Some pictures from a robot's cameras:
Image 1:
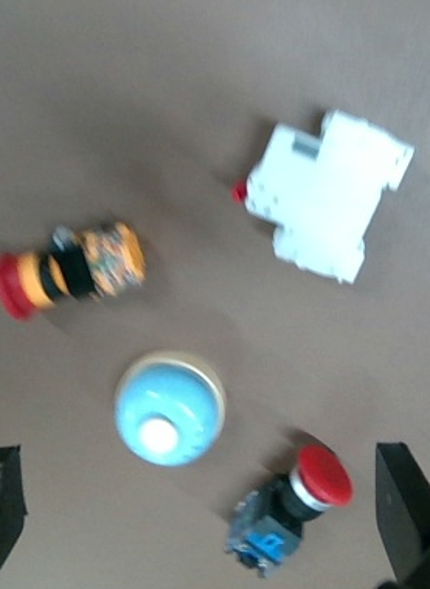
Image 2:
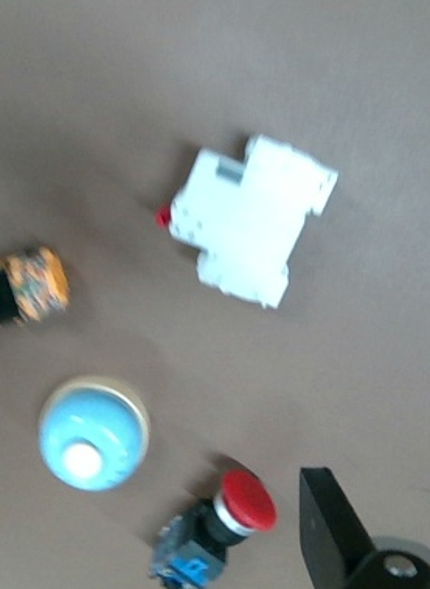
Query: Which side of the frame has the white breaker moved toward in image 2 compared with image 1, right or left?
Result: Left.
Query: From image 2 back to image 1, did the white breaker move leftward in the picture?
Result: No.
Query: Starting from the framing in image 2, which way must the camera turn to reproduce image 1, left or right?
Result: Left.
